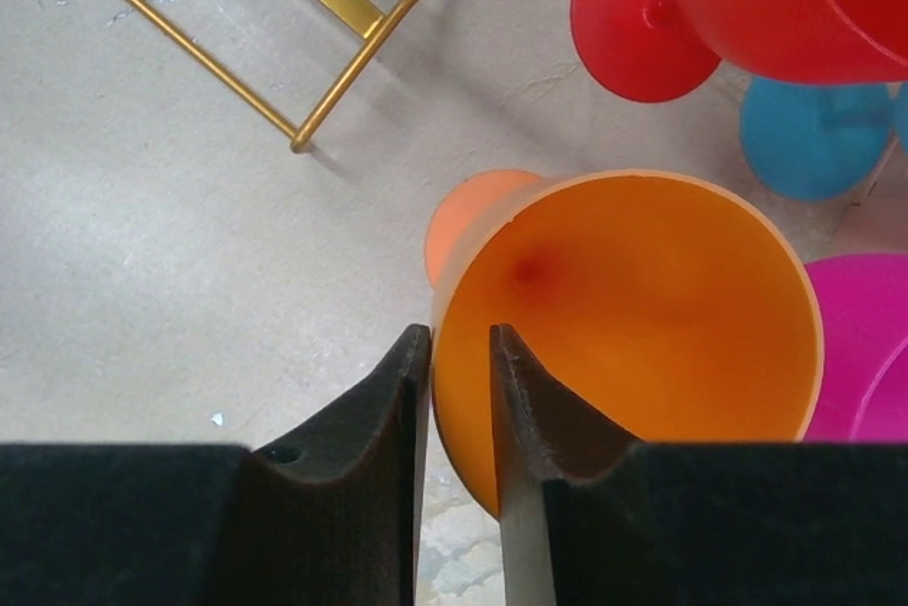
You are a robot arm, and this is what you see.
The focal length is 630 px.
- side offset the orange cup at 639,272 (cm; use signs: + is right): +5.0
